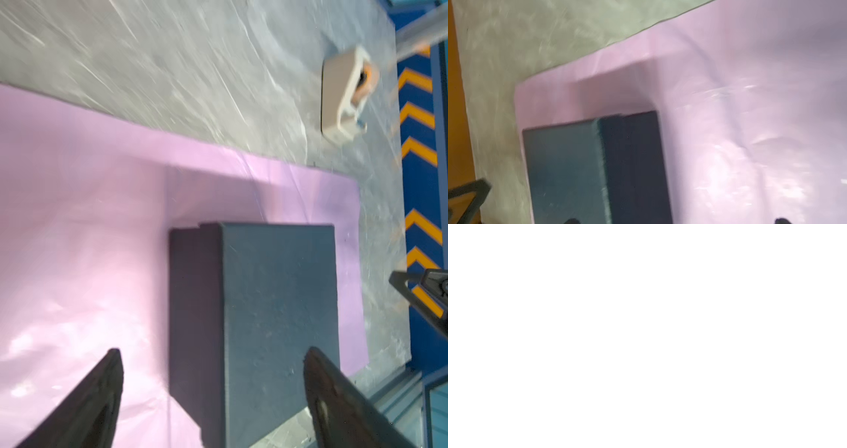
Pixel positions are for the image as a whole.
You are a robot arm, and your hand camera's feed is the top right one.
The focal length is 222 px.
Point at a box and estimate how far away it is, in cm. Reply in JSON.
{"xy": [565, 179], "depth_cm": 19.1}
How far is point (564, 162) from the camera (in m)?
0.189
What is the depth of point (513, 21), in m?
0.392
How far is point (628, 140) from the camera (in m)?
0.184
